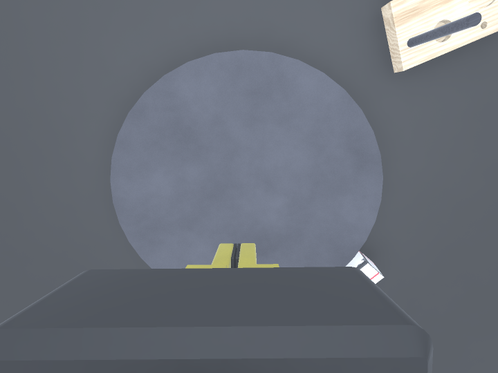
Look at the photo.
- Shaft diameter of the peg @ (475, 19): 0.007 m
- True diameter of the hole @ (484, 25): 0.005 m
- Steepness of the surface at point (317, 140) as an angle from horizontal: 17 deg
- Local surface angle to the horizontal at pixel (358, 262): 90 deg
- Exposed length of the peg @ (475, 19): 0.060 m
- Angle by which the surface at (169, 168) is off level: 17 deg
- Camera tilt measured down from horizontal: 71 deg
